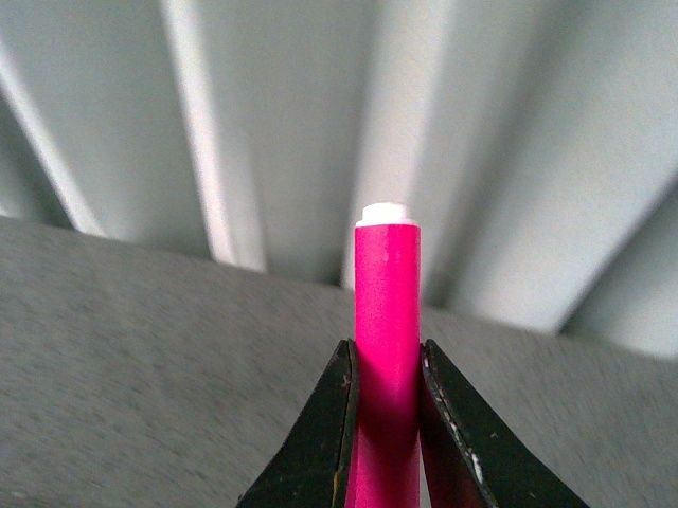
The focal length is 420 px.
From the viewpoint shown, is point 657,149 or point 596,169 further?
point 596,169

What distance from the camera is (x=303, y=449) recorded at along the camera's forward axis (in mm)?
66

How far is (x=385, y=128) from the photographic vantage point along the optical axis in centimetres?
24.3

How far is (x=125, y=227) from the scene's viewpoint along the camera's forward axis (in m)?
0.376

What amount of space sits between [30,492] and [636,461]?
1.191ft

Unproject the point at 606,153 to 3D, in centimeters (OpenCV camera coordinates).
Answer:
(14.6, -5.8, 22.9)

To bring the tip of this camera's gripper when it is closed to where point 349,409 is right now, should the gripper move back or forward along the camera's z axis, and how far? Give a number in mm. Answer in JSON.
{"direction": "back", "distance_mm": 26}

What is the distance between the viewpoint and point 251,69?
24.2cm

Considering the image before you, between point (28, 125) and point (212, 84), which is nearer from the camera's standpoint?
point (212, 84)

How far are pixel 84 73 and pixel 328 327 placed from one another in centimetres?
24.2

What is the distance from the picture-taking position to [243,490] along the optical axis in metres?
0.240

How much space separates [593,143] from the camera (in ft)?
0.752

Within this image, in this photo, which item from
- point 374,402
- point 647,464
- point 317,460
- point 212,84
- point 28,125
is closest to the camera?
point 317,460

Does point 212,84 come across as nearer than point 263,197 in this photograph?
Yes

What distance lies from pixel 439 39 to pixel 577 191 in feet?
0.421

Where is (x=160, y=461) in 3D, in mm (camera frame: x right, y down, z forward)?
(-106, 120, 247)

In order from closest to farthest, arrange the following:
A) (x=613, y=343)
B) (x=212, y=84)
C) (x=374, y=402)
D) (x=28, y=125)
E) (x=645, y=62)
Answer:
(x=374, y=402)
(x=645, y=62)
(x=212, y=84)
(x=28, y=125)
(x=613, y=343)

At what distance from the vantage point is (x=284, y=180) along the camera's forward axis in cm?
31.5

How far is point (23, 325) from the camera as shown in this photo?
0.996ft

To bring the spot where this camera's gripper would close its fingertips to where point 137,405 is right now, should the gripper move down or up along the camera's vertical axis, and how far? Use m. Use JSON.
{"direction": "down", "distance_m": 0.072}

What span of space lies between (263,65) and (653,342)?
0.347 m

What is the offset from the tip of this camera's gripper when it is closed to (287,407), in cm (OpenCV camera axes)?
(-4.2, 7.5, 17.4)

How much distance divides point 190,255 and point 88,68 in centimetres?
15.3

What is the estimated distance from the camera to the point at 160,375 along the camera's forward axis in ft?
0.933

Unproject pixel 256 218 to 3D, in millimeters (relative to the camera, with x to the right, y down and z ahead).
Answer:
(-63, -31, 324)

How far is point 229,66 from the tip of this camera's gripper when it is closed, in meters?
0.197

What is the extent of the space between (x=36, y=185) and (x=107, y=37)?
195 millimetres
